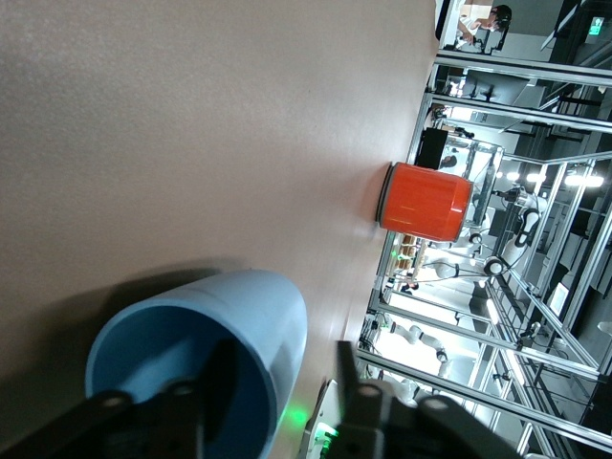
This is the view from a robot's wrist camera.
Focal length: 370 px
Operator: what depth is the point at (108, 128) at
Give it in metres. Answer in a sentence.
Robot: From the viewpoint of this photo, the point at (108, 128) is 0.128 metres away.
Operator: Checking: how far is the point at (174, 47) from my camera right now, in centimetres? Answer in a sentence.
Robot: The depth of the point at (174, 47) is 14.8 centimetres.
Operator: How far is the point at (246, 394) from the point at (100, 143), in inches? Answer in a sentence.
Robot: The actual distance between the point at (246, 394) and the point at (100, 143) is close to 4.7 inches.
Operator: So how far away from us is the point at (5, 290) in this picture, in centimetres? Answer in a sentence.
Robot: In this image, the depth of the point at (5, 290) is roughly 10.9 centimetres.
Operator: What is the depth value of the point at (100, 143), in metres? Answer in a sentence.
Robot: The camera is separated from the point at (100, 143) by 0.127 metres.
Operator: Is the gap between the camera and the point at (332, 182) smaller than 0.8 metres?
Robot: Yep
